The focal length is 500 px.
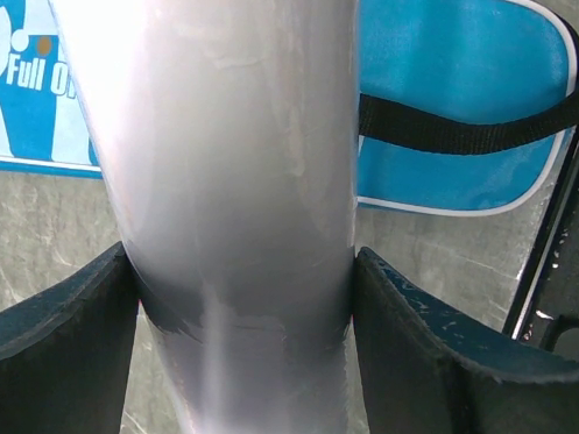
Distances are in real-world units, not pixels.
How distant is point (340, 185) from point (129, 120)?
47mm

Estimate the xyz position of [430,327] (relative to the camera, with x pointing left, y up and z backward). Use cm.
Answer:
(-2.4, -1.9, -8.9)

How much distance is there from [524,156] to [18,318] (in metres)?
0.211

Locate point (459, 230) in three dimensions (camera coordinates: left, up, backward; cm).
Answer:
(-8.6, -0.7, -25.8)

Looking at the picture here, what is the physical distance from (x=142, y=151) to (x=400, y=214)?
189 millimetres

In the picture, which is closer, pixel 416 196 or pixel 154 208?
pixel 154 208

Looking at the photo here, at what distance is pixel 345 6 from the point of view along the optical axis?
9.3cm

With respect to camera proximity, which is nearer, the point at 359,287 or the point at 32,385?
the point at 32,385

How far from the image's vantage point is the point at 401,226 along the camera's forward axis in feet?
0.868

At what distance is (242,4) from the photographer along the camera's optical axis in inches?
3.18

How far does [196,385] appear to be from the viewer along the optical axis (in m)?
0.134

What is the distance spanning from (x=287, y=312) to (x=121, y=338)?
4.2cm

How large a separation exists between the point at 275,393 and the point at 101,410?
44 millimetres

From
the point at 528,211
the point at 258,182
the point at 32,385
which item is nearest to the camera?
the point at 32,385

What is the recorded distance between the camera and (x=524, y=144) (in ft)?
0.737

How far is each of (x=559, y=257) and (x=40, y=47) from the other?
30.9 centimetres

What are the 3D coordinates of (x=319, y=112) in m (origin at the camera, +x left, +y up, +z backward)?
(-0.006, 0.021, -0.098)

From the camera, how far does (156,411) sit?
32.0cm

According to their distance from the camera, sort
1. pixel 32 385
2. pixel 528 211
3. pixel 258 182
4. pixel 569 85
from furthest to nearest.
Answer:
pixel 528 211
pixel 569 85
pixel 258 182
pixel 32 385

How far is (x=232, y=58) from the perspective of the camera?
3.34 inches

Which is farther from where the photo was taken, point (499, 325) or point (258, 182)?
point (499, 325)

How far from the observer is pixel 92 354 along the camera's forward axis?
4.03 inches

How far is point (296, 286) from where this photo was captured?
116 mm
